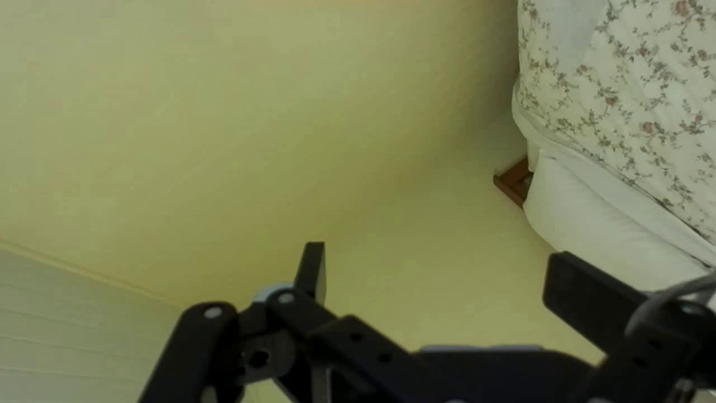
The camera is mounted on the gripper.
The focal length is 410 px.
- From where the camera is, is the spot at (239, 259) the more distant one compared to the spot at (272, 56)?
= Yep.
- So how far is the spot at (483, 141) from the spot at (272, 56) in metres? Just the number.
= 1.39
- At what distance from the camera does the spot at (483, 141) appear in metres? Just the number.
= 2.22
- Is the separation between the spot at (625, 122) and the camera under 3 m?
= Yep.
